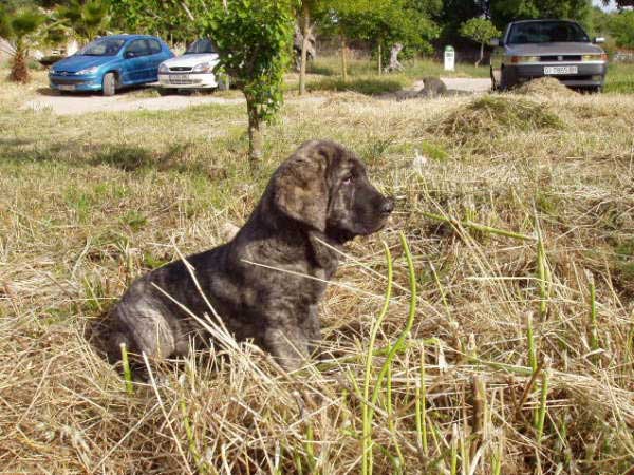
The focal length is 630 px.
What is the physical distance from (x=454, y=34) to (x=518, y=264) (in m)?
44.9

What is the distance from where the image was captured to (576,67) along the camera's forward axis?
1420 centimetres

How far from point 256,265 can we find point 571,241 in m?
2.42

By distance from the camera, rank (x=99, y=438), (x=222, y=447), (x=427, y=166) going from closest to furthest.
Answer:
(x=222, y=447), (x=99, y=438), (x=427, y=166)

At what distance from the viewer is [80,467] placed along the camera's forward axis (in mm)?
2469

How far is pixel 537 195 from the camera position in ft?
15.7

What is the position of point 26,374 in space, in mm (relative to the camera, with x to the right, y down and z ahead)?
(-1367, 645, 2979)

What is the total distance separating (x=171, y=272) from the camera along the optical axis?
332 cm

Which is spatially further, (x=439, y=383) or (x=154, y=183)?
(x=154, y=183)

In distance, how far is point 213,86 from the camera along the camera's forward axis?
62.8ft

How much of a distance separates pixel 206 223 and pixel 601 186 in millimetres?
3174

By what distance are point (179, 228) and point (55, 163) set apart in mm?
3883

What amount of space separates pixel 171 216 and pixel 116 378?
2.24 m

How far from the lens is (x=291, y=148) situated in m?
7.71

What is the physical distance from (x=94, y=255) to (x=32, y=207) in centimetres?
143

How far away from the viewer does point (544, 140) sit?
7527 millimetres

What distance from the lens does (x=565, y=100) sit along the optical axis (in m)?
11.2

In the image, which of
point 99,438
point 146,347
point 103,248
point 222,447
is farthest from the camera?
point 103,248

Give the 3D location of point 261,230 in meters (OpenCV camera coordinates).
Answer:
(-0.27, -0.03, 3.04)

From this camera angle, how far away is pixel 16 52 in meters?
22.8

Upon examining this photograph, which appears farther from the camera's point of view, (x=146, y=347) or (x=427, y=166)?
(x=427, y=166)

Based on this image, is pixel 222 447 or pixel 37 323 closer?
pixel 222 447

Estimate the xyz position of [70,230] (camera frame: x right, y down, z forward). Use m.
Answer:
(-1.90, -0.05, 4.87)
